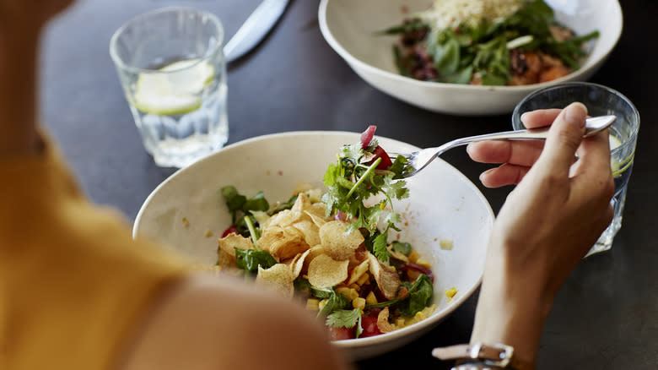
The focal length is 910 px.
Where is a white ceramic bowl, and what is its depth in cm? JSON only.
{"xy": [308, 165], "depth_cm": 66.7}
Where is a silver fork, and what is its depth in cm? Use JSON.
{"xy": [519, 134], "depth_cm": 55.3}
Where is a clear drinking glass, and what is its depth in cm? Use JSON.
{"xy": [617, 134], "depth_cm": 62.0}
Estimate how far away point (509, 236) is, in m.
0.482
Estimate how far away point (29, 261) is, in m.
0.324
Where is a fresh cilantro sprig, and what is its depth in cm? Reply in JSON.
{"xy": [363, 187], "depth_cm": 57.1}
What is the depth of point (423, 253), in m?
0.620
